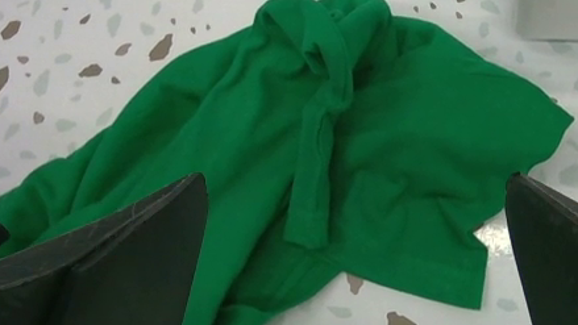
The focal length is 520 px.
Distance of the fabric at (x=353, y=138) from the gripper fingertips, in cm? Close to 15.0 cm.
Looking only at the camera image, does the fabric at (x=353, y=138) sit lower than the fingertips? No.
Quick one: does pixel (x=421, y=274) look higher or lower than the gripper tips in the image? Pixel (x=421, y=274) is lower in the image.
